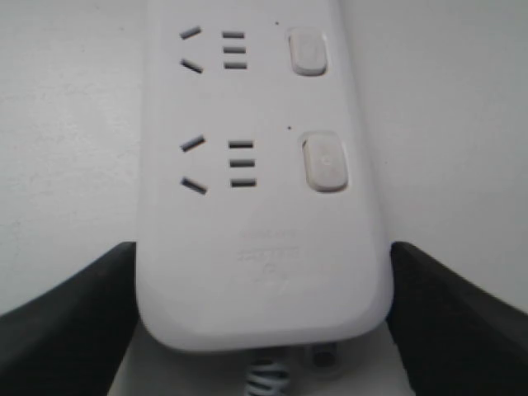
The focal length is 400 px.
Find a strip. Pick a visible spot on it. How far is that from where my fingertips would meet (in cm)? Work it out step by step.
Where the fingertips would meet: pixel (268, 287), depth ≈ 12.0 cm
Strip: pixel (256, 207), depth ≈ 11.9 cm
Forward = object depth - fingertip depth = 11.9 - 12.0 = -0.1 cm
Right of the fingertips ≈ -0.3 cm
Down from the fingertips ≈ -2.4 cm
Distance = √(forward² + right² + down²) = √((-0.1)² + (-0.3)² + (-2.4)²) = 2.4 cm
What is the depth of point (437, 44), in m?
0.186
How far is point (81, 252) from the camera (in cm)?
13.4
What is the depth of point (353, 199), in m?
0.124
